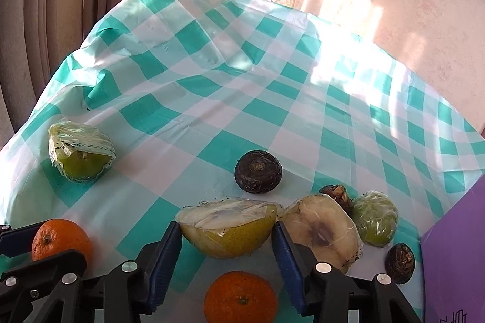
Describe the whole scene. A table is covered with a shiny teal and white checkered cloth. On it are orange citrus fruits, dark wrinkled round items, and cut or green fruits wrapped in clear plastic. Black gripper parts reach in from the bottom, and a purple object stands at the right edge.
Determine the physical width of the dark round fruit at (258, 171). Use centimeters. roughly 4.0 centimeters
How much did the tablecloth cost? I can't tell from a photo.
For this image, determine the depth of the wrapped green fruit at (375, 223). Use centimeters. roughly 14.8 centimeters
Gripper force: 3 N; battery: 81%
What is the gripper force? 3 N
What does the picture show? Several fruits, some wrapped in clear plastic, lie on a checkered tablecloth in front of black gripper fingers.
